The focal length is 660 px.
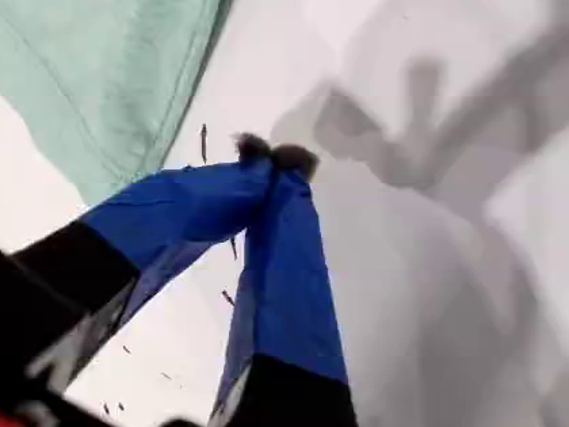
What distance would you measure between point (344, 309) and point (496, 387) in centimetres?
4.3

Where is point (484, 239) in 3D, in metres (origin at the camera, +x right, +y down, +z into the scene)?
(0.046, 0.006, 0.155)

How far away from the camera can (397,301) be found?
171 mm

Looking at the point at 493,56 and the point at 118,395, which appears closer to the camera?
the point at 493,56

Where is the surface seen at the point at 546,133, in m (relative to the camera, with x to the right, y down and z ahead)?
(0.055, -0.017, 0.143)

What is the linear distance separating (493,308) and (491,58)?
56 millimetres

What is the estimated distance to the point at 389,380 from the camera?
0.176 meters

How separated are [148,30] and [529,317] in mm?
142

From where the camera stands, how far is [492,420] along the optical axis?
0.529 feet

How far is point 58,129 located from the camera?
255mm

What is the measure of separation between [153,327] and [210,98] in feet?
0.291

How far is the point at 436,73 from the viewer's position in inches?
6.10

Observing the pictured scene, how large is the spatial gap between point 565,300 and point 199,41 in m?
0.122

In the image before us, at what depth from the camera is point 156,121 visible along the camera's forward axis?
21.5 centimetres

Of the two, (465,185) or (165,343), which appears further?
(165,343)

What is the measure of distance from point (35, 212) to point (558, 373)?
8.33 inches

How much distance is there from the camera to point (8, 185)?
0.287 m

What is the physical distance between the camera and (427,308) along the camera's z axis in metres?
0.166

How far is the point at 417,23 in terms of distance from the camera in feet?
0.511

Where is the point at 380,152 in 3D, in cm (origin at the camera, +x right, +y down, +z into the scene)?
(2.4, -1.5, 16.7)

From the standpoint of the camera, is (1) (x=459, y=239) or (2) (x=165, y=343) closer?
(1) (x=459, y=239)
